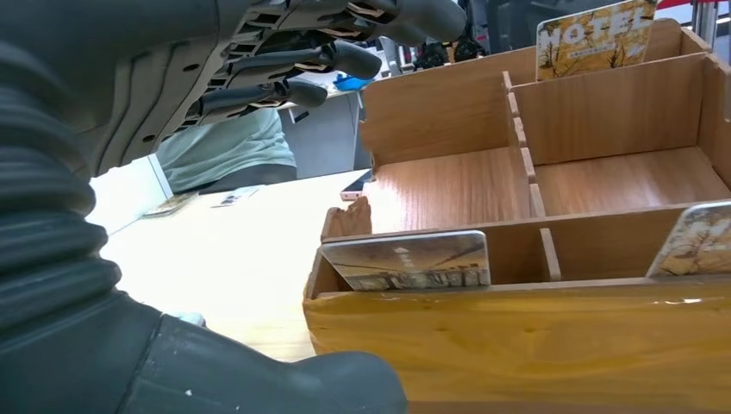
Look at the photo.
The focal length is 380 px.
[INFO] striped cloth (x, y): Can't see any striped cloth.
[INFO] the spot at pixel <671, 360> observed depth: 12 centimetres.
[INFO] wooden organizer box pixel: <517, 337>
